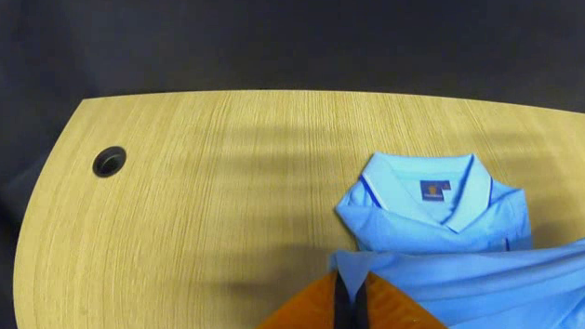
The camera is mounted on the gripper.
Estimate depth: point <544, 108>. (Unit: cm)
Close to 40.2 cm.
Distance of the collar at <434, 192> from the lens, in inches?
I'd estimate 12.1 in.
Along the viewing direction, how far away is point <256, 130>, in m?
Depth: 0.402 m.
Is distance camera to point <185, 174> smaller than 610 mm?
Yes.
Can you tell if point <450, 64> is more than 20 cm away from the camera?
Yes.
